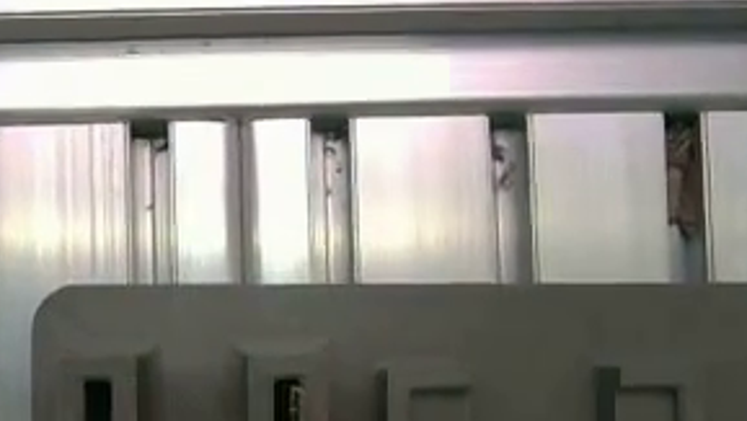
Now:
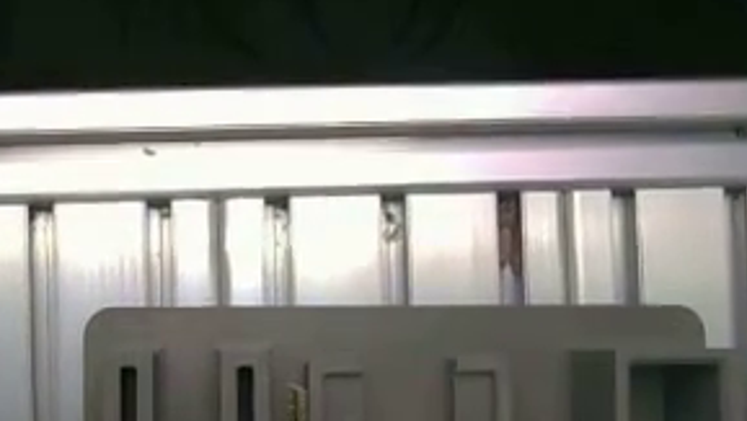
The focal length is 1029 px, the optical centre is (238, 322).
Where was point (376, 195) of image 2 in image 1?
[481, 115]
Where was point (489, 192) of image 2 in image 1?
[653, 112]
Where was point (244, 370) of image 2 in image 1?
[285, 384]
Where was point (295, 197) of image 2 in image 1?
[359, 119]
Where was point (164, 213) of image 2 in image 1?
[157, 144]
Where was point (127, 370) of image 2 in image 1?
[97, 385]
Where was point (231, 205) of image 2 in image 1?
[261, 130]
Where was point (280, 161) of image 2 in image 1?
[335, 66]
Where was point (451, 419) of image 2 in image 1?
out of view
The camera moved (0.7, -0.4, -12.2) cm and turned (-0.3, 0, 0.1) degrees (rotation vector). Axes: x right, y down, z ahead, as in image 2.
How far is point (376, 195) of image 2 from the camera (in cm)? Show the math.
Match in image 1: (481, 115)
Lens distortion: small
With the camera's turn undone = (481, 115) rotated by (0.3, 0, -0.1) degrees = (481, 109)
Parallax in x = 481 - 376 = 105 px
Pixels from centre = 481 - 238 = 243 px
Depth = (focal length * move right - pixels from centre * move ahead) / parallax = (1029 * 0.7 - 243 * (-12.2)) / 105 = (720.3 - (-2964.6)) / 105 = 3684.9 / 105 = 35.1 cm
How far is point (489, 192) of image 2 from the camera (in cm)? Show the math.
Match in image 1: (653, 112)
Lens distortion: small
With the camera's turn undone = (653, 112) rotated by (0.3, 0, -0.1) degrees = (653, 106)
Parallax in x = 653 - 489 = 164 px
Pixels from centre = 653 - 238 = 415 px
Depth = (focal length * move right - pixels from centre * move ahead) / parallax = (1029 * 0.7 - 415 * (-12.2)) / 164 = (720.3 - (-5063)) / 164 = 5783.3 / 164 = 35.3 cm
